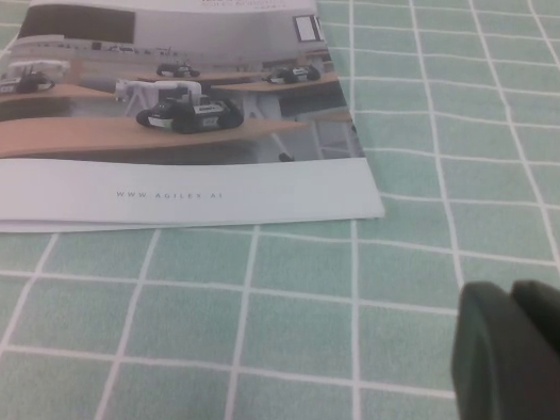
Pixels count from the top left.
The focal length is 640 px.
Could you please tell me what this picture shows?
It shows a printed brochure with pictures of wheeled robots, lying on a green cloth with a white grid pattern, with a dark gripper at the lower right edge.
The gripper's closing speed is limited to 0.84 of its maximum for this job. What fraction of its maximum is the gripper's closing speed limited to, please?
It is limited to 0.84 of its maximum.
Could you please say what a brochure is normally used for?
A brochure is normally used to give people information about a product, company or service.
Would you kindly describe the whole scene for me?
A brochure with a photo of several wheeled robots on its cover lies at the upper left on a green surface with white grid lines. Part of a dark gripper is visible in the lower right corner. The rest of the surface in view is clear.
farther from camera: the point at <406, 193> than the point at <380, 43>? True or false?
False
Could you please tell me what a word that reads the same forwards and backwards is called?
It is called a palindrome.
